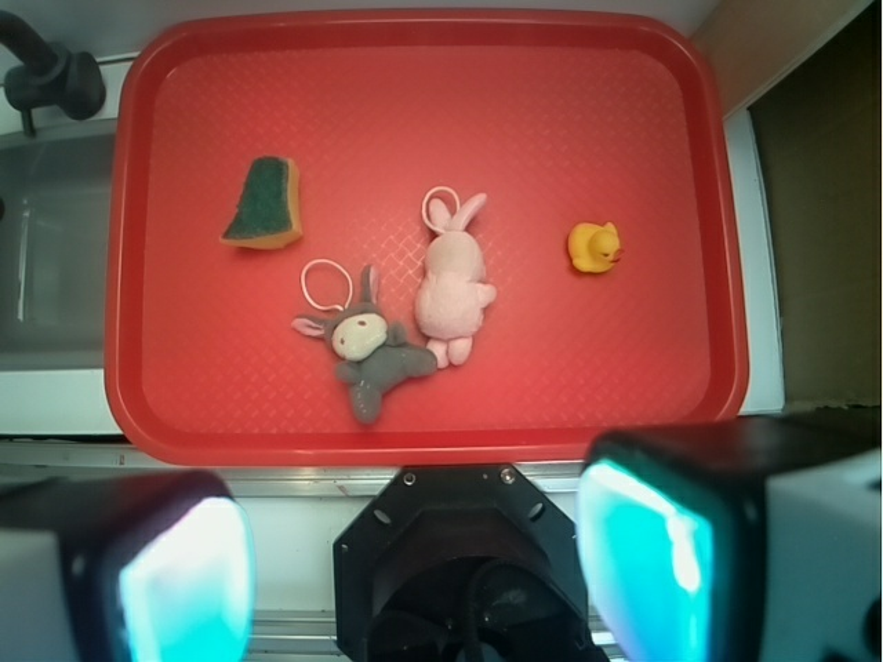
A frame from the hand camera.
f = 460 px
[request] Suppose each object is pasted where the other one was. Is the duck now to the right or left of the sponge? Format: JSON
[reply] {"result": "left"}
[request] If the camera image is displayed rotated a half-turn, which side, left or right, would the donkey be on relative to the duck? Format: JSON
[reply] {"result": "right"}
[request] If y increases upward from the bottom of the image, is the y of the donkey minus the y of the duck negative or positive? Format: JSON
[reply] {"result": "negative"}
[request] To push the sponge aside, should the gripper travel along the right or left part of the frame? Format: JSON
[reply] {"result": "left"}
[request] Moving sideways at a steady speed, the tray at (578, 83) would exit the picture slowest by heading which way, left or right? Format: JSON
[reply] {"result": "left"}
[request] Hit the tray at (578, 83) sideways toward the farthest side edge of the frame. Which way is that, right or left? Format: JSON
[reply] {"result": "left"}
